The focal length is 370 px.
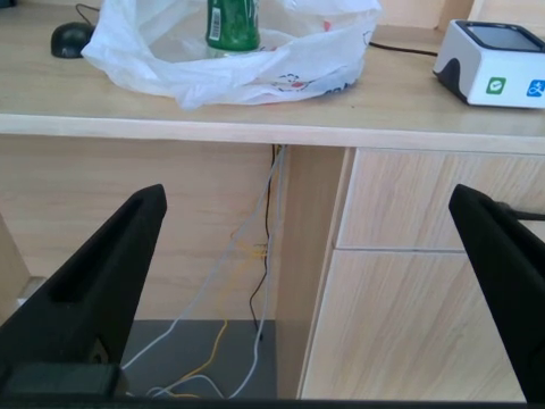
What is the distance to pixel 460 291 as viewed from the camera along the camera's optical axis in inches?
17.73

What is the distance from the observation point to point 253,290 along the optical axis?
109.4cm

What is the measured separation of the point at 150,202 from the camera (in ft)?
0.385

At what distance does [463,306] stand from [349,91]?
30.9cm

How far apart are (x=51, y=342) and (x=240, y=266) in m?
0.981

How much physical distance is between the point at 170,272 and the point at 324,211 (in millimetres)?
750

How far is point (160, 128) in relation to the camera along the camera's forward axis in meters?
0.331

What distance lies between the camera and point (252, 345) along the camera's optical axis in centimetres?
112.5

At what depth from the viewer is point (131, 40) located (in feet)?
0.990

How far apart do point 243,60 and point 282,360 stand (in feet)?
2.551

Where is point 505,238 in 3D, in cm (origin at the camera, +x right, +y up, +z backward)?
(6.5, -0.9, -10.1)

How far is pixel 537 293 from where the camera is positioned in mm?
83

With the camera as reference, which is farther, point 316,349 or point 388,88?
point 316,349

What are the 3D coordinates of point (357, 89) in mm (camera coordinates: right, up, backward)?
(88, 122, -391)

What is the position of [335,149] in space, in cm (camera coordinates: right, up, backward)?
(6.4, 5.7, -38.5)

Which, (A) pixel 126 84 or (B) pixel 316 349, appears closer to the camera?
(A) pixel 126 84

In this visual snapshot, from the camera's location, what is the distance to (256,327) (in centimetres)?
115.8

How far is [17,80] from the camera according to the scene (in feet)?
1.262

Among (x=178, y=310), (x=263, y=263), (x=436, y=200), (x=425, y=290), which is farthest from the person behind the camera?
(x=178, y=310)

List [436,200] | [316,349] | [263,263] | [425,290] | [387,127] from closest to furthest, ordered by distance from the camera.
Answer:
[387,127]
[436,200]
[425,290]
[316,349]
[263,263]

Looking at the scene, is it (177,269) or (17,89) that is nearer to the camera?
(17,89)

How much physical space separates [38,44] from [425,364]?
68.7cm
